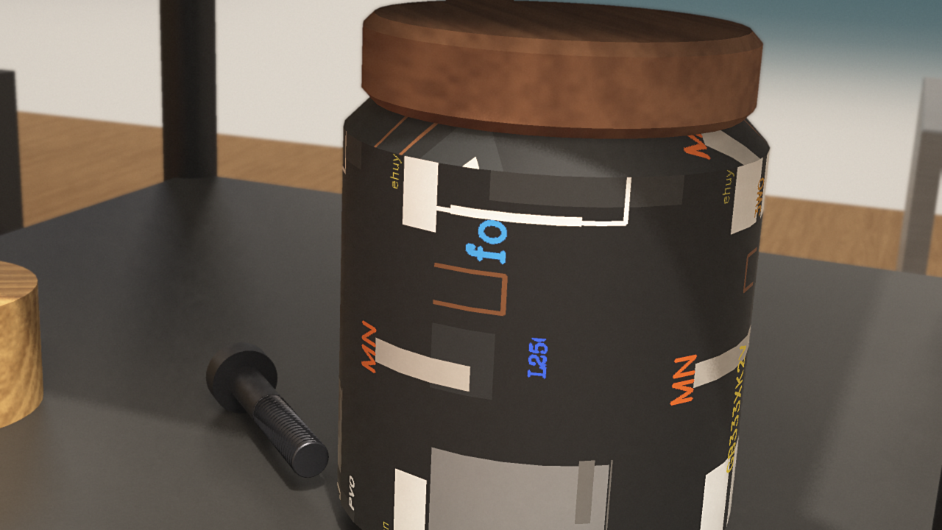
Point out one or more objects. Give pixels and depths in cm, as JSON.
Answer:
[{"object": "jar", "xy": [547, 266], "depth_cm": 20.5}]

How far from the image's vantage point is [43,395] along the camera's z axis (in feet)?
0.998

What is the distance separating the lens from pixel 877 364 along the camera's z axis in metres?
0.349

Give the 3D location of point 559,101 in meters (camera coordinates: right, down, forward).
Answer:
(0.014, -0.025, 0.200)

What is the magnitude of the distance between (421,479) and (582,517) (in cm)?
2.8

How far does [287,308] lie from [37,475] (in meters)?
0.118

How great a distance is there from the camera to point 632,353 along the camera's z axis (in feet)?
0.691

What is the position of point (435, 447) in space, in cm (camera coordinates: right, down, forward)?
(-0.6, 3.0, 21.9)

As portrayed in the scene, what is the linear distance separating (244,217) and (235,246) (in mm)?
38

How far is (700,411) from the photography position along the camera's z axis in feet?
0.729

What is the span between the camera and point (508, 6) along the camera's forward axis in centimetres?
24.9

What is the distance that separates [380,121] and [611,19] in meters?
0.047

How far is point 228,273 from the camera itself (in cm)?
40.2

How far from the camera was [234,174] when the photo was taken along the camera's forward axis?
4.818 meters

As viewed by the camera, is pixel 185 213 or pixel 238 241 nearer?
pixel 238 241

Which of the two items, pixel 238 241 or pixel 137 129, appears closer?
pixel 238 241

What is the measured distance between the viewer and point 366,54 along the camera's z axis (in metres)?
0.223

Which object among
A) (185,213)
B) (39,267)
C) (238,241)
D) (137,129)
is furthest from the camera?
(137,129)
